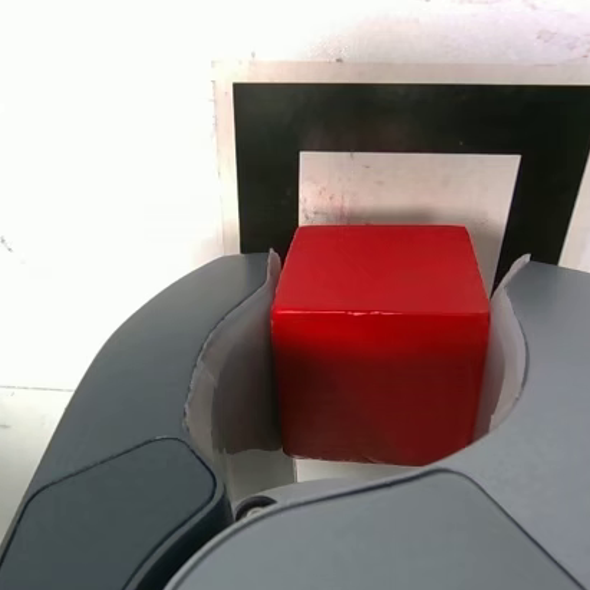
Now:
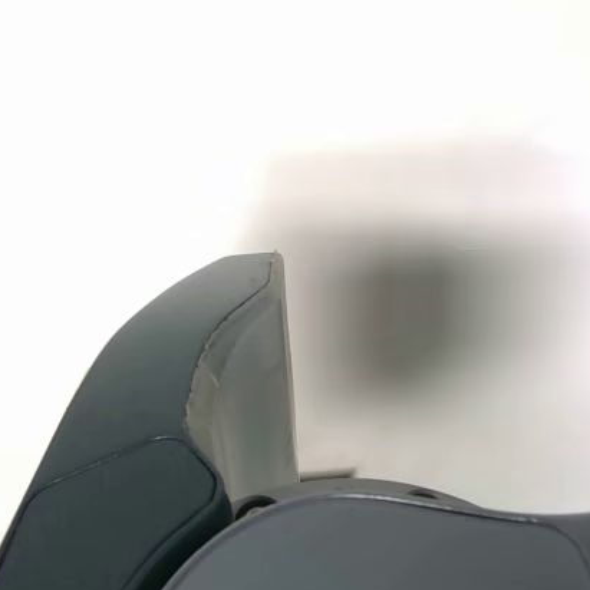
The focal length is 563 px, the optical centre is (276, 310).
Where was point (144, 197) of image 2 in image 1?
out of view
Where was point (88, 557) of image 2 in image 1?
on the gripper
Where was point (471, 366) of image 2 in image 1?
out of view
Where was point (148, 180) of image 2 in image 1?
out of view
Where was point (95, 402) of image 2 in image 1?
on the gripper
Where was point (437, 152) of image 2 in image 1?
out of view
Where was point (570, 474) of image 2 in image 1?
out of view
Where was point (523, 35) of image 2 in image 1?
out of view
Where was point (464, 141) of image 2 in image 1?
out of view
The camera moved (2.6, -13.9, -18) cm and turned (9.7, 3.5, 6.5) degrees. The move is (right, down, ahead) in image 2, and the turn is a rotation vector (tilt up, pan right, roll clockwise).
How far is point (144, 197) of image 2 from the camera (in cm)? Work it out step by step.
Same point in image 1: out of view, so can't triangulate
Depth by eye: about 26.9 cm
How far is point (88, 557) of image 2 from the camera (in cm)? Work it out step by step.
Same point in image 1: it moves with the camera, so can't triangulate
Depth by eye: about 6.2 cm
